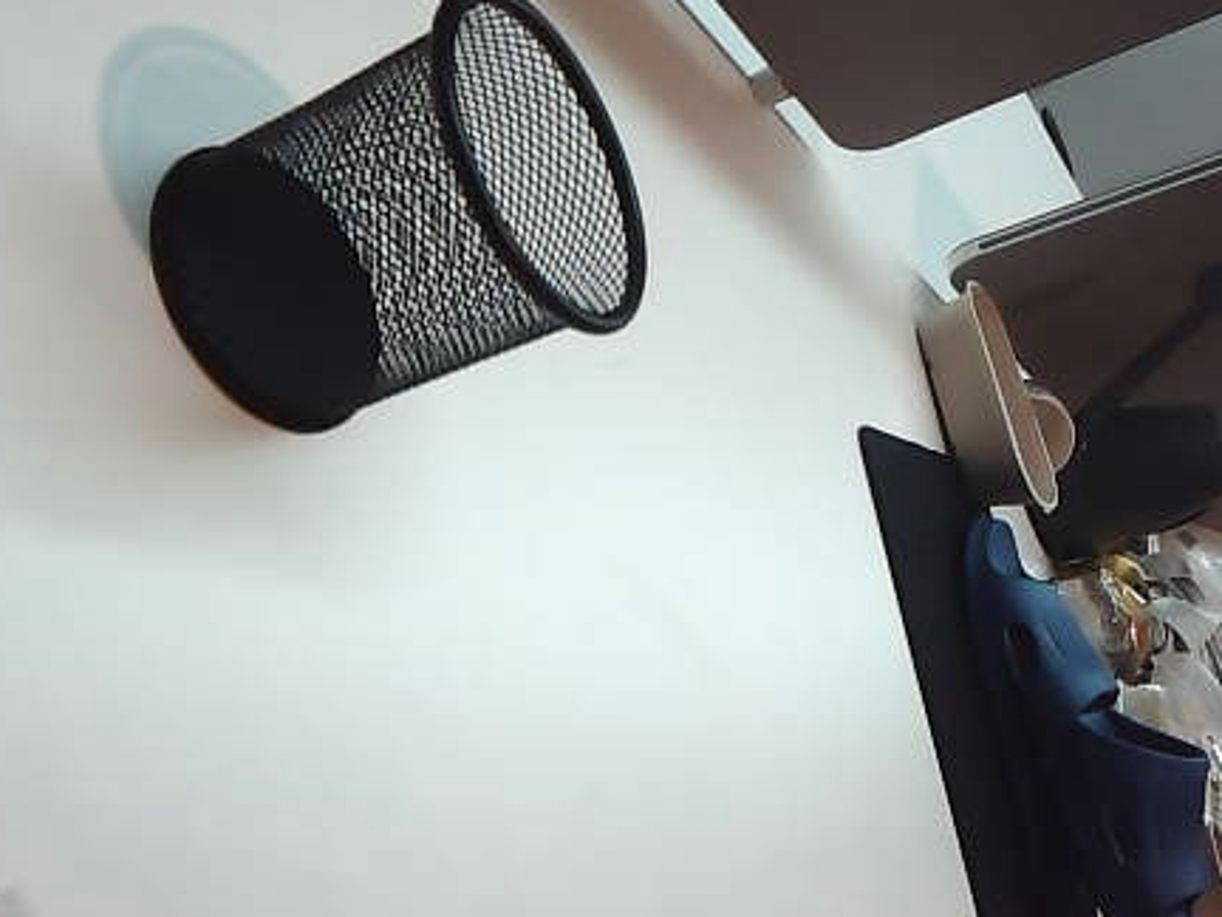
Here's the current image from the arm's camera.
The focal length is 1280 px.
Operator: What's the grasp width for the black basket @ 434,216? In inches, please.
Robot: 2.9 inches
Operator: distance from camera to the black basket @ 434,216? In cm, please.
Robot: 29.5 centimetres
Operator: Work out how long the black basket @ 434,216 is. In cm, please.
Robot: 12.8 centimetres
